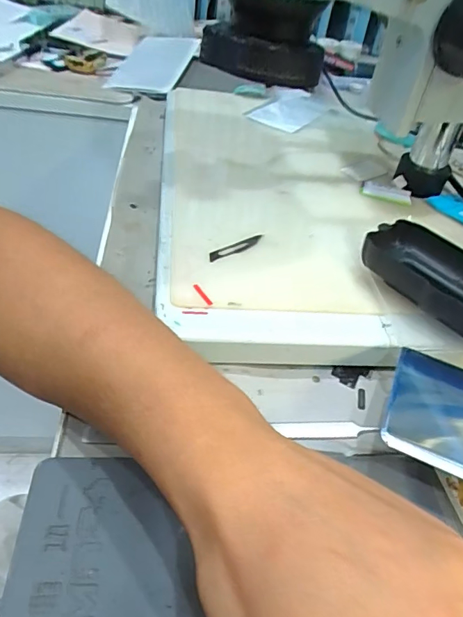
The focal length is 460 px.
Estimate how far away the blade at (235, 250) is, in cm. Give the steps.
Edge pixels: (208, 258), (261, 238)
Physical span ≈ 3.6 cm
Apparent span = √((261 - 208)² + (258 - 238)²) = 57 px
Distance = focal length × physical span / apparent span = 460 × 3.6 / 57 = 29.1 cm
